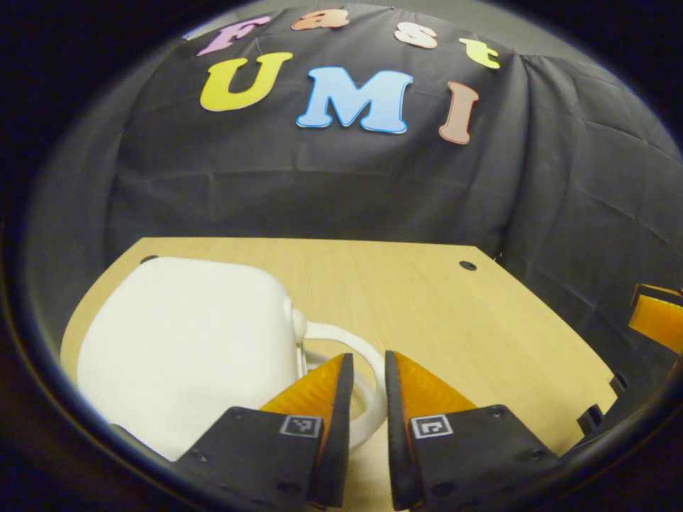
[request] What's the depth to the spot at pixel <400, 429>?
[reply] 0.064 m
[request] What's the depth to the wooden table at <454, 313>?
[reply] 0.424 m
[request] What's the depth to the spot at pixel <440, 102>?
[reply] 0.636 m
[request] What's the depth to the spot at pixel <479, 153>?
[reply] 0.744 m
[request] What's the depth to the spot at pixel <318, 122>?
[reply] 0.689 m
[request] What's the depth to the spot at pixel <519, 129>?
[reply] 0.621 m
